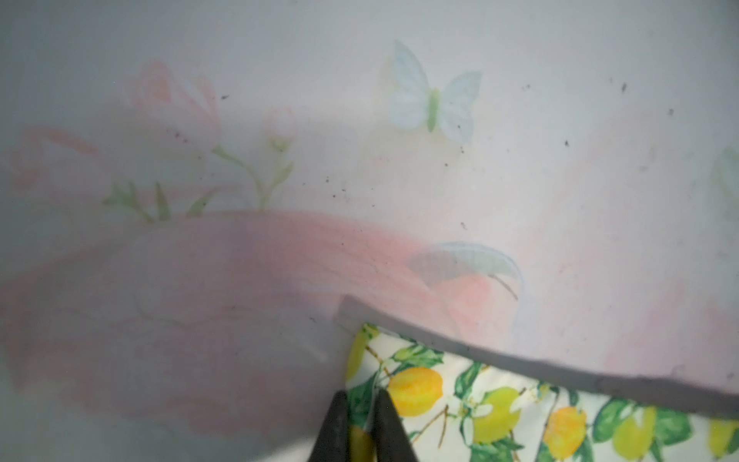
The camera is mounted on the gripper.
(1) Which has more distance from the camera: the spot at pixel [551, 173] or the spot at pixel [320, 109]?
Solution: the spot at pixel [551, 173]
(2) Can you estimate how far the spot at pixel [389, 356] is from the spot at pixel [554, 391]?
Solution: 8.2 cm
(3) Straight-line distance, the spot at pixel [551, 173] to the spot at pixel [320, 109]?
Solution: 11.1 cm
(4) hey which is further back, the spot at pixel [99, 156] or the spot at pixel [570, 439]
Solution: the spot at pixel [570, 439]
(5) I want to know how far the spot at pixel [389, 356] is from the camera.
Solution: 9.8 cm
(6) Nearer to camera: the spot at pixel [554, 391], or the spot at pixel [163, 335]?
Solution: the spot at pixel [163, 335]
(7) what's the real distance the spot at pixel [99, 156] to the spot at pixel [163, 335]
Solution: 5.7 cm
